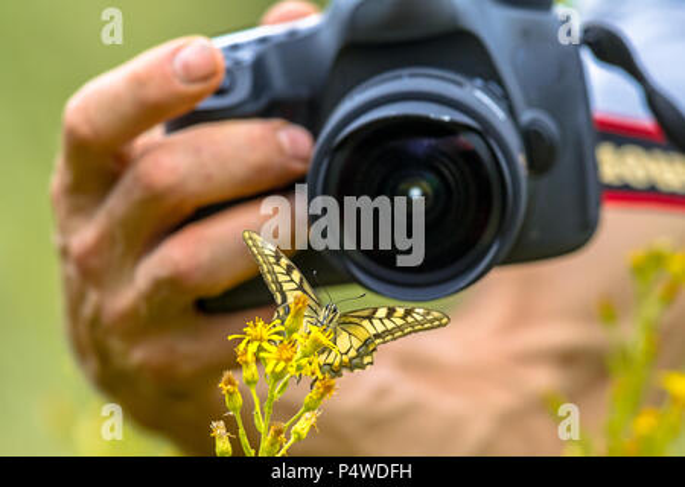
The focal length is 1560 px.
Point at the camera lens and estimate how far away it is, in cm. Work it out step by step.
Pixel: (420, 178)
Edges: (399, 72), (445, 294)
Size in pixels = √((445 − 399)² + (294 − 72)²) = 227 px
Actual size ≈ 8.3 cm
Depth = focal length × actual size / size in pixels = 1560 × 8.3 / 227 = 57.0 cm
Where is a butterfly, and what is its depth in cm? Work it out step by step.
Pixel: (329, 315)
Edges: (242, 236), (437, 327)
Size in pixels = √((437 − 242)² + (327 − 236)²) = 215 px
Actual size ≈ 5.9 cm
Depth = focal length × actual size / size in pixels = 1560 × 5.9 / 215 = 42.8 cm
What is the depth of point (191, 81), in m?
0.666
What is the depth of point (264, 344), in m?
0.403
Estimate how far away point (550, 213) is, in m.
0.703
